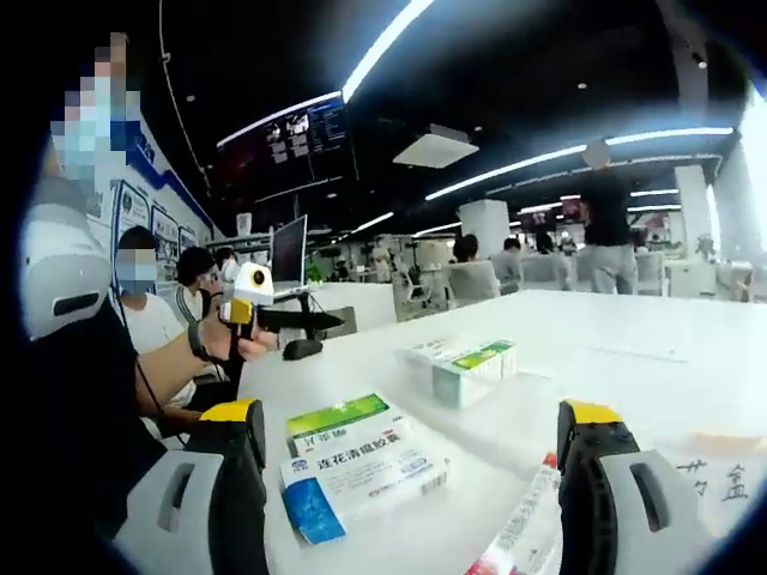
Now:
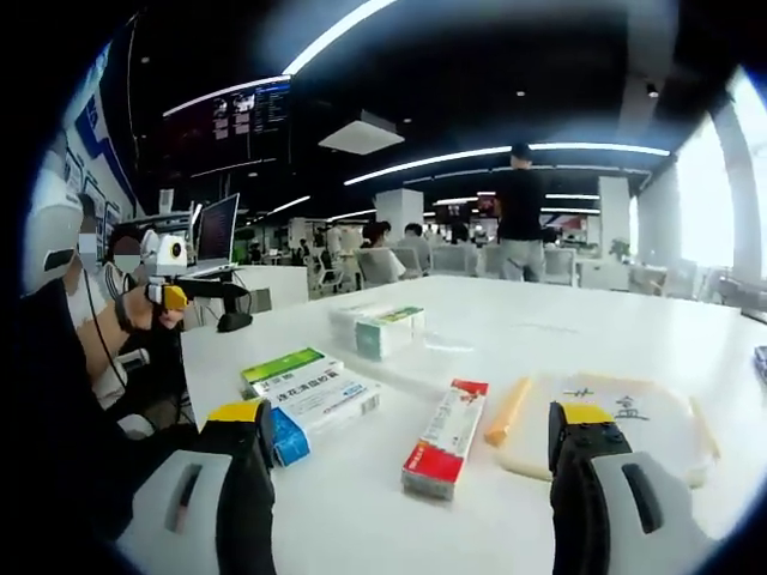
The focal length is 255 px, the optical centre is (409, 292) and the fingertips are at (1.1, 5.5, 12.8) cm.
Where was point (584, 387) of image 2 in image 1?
[696, 455]
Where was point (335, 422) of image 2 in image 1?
[383, 509]
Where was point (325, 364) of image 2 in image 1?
[387, 420]
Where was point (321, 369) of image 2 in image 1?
[381, 428]
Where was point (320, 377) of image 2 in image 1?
[376, 441]
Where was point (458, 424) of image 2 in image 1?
[541, 528]
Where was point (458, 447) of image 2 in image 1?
[533, 565]
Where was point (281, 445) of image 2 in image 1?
[307, 528]
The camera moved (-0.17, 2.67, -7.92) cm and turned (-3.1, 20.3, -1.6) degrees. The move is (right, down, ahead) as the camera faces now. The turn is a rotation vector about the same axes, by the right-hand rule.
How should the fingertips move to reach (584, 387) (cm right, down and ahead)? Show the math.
Match in image 1: (696, 455)
Lens distortion: too large to triangulate
Estimated depth ≈ 23.2 cm
Right of the camera ≈ 20.5 cm
Down from the camera ≈ 11.2 cm
From the fingertips = (right, down, depth) - fingertips = (20.5, 11.2, 23.2) - (1.1, 5.5, 12.8) = (19.4, 5.7, 10.4) cm
Between the fingers? no
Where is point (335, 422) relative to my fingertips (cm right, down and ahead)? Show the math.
Match in image 1: (383, 509)
Lens distortion: too large to triangulate
Estimated depth ≈ 20.5 cm
Right of the camera ≈ -6.8 cm
Down from the camera ≈ 12.1 cm
From the fingertips = (right, down, depth) - fingertips = (-6.8, 12.1, 20.5) - (1.1, 5.5, 12.8) = (-7.9, 6.6, 7.7) cm
Between the fingers? no
